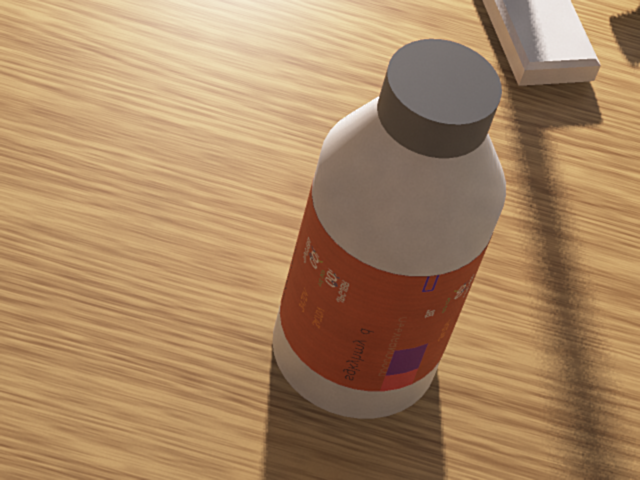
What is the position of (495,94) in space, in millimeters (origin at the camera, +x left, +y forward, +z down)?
(-45, 423, -37)

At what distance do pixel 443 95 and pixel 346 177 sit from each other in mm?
36

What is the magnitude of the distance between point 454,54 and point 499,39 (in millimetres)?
186

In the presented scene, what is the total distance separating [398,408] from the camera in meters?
0.500

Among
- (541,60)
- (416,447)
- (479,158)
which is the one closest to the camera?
(479,158)

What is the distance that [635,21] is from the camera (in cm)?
63.3

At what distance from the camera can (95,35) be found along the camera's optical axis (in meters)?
0.579

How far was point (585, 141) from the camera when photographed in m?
0.588

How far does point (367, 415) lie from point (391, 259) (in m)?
0.076

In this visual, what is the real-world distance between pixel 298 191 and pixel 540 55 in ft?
0.358

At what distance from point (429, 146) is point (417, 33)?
7.68 inches

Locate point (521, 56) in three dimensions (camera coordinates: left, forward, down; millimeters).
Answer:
(-72, 594, -66)

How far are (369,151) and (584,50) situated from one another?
193 millimetres

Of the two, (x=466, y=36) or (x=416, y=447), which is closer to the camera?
(x=416, y=447)

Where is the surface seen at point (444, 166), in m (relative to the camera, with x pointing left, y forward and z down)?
(-0.032, 0.426, -0.019)

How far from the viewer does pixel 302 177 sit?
554 mm

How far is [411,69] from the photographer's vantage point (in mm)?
423

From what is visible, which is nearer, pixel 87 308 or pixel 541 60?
pixel 87 308

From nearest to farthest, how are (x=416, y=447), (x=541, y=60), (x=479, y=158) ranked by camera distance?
1. (x=479, y=158)
2. (x=416, y=447)
3. (x=541, y=60)

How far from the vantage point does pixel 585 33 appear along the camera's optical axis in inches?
23.96

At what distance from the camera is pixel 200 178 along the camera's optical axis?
1.792ft

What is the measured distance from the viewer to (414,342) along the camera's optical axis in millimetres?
470

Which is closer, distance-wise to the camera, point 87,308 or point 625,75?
point 87,308
